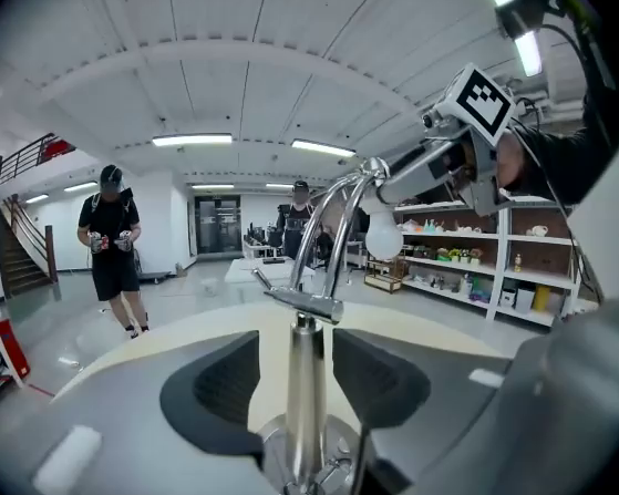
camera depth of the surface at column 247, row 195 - 4.41 m
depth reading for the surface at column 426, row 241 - 2.90 m
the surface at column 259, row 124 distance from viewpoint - 2.44 m
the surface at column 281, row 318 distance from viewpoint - 0.56 m
